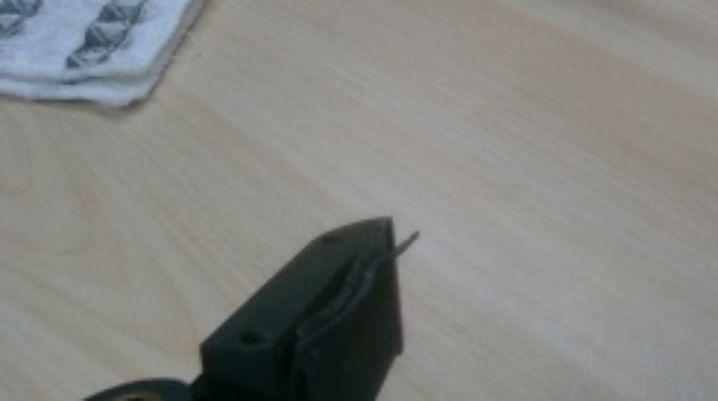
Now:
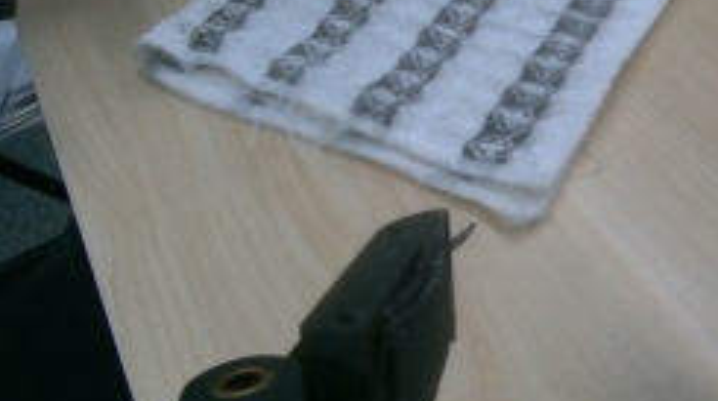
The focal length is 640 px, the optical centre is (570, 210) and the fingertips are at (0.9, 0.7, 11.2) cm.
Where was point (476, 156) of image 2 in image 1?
[79, 65]
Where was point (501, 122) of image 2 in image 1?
[100, 33]
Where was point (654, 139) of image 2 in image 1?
[249, 23]
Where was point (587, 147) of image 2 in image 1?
[187, 40]
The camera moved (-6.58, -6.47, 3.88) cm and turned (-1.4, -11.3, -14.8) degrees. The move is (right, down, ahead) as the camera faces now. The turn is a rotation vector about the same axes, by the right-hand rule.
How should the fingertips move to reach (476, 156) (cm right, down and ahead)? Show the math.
Same point in image 1: (79, 65)
Lens distortion: small
Corrected for the turn = (79, 65) rotated by (1.4, 11.3, 14.8) degrees = (299, -28)
Shift in y = -28 - 156 = -184 px
Pixels from centre = -28 - 210 = -238 px
Depth = (focal length · move down - pixels from centre · move ahead) / shift = (640 · (-6.47) - (-238) · 3.88) / (-184) = (-4140.8 - (-923.44)) / (-184) = -3217.36 / (-184) = 17.5 cm
Right of the camera = (x - centre x) · depth / focal length = (476 - 570) · 17.5 / 640 = -2.6 cm
Down from the camera = (y - centre y) · depth / focal length = (156 - 210) · 17.5 / 640 = -1.5 cm
Offset = (right, down, depth) - fingertips = (-2.6, -1.5, 17.5) - (0.9, 0.7, 11.2) = (-3.5, -2.2, 6.3) cm
Between the fingers? no
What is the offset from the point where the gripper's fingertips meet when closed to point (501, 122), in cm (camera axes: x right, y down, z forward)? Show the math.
Same point in image 1: (100, 33)
Lens distortion: small
Corrected for the turn = (100, 33) rotated by (1.4, 11.3, 14.8) degrees = (322, -53)
Shift in x = 322 - 501 = -179 px
Pixels from centre = 322 - 570 = -248 px
Depth = (focal length · move right - pixels from centre · move ahead) / shift = (640 · (-6.58) - (-248) · 3.88) / (-179) = (-4211.2 - (-962.24)) / (-179) = -3248.96 / (-179) = 18.2 cm
Right of the camera = (x - centre x) · depth / focal length = (501 - 570) · 18.2 / 640 = -2.0 cm
Down from the camera = (y - centre y) · depth / focal length = (122 - 210) · 18.2 / 640 = -2.5 cm
Offset = (right, down, depth) - fingertips = (-2.0, -2.5, 18.2) - (0.9, 0.7, 11.2) = (-2.9, -3.2, 7.0) cm
Between the fingers? no
